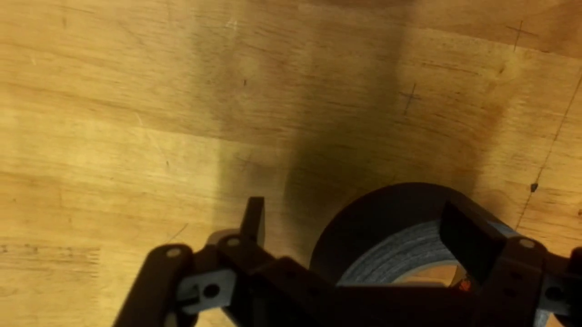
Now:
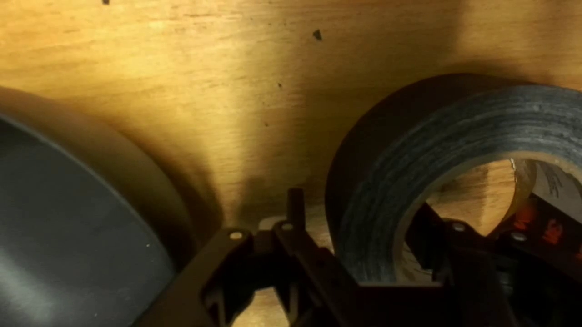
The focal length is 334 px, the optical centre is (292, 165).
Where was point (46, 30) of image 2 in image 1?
out of view
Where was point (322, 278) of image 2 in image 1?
on the gripper
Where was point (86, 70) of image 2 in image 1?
out of view
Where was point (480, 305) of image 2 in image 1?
on the gripper
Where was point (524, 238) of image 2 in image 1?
on the gripper
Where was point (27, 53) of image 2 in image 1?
out of view
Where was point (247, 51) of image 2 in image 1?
out of view
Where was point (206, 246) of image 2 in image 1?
on the gripper
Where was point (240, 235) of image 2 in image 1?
on the gripper
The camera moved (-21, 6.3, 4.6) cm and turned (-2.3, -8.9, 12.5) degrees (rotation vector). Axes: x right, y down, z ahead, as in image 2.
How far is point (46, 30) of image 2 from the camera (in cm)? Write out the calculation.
Match in image 1: out of view, so can't triangulate
Depth ≈ 14.4 cm
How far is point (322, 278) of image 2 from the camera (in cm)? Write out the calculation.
Match in image 1: it moves with the camera, so can't triangulate
Depth ≈ 8.9 cm
